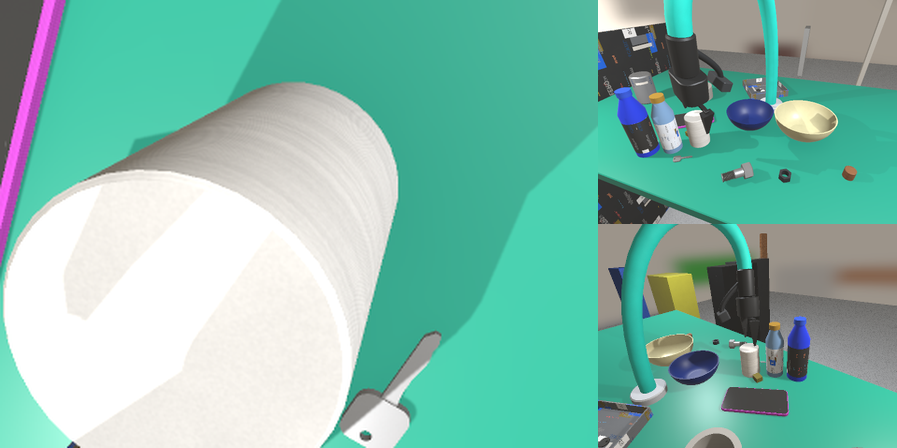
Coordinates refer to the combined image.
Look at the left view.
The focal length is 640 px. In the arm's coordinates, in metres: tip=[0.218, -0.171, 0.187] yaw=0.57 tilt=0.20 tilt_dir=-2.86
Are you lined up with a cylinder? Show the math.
Cylinder: pixel (208, 290)
Going straight down, the gripper lands at: (391, 219)
Error right in the picture ≈ -0.019 m
Error up in the picture ≈ 0.020 m, after correcting for the viewing angle (in raw pixels, the point is below the landing spot)
Picture right, in the arm's axes = (cos(yaw), sin(yaw)) = (cos(0.57), sin(0.57)) = (0.842, 0.540)
Picture up, in the arm's axes = (-sin(yaw), cos(yaw)) = (-0.540, 0.842)
Move = error right × picture right + error up × picture up = -0.019 × (0.842, 0.540) + 0.020 × (-0.540, 0.842) = (-0.027, 0.007) m
Target = tip + move = (0.218, -0.171) + (-0.027, 0.007) = (0.191, -0.164) m
Distance to move = √((-0.027)² + 0.007²) = 0.028 m
Lined up (within 0.02 m)? 0.028 ≥ 0.02, so no
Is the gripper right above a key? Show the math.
Key: pixel (386, 405)
Going straight down, the gripper lands at: (391, 219)
Error right in the picture ≈ -0.001 m
Error up in the picture ≈ -0.060 m
Picture right, in the arm's axes = (cos(yaw), sin(yaw)) = (cos(0.57), sin(0.57)) = (0.842, 0.540)
Picture up, in the arm's axes = (-sin(yaw), cos(yaw)) = (-0.540, 0.842)
Move = error right × picture right + error up × picture up = -0.001 × (0.842, 0.540) + (-0.060) × (-0.540, 0.842) = (0.032, -0.051) m
Target = tip + move = (0.218, -0.171) + (0.032, -0.051) = (0.250, -0.222) m
Distance to move = √(0.032² + (-0.051)²) = 0.060 m
Lined up (within 0.02 m)? 0.060 ≥ 0.02, so no
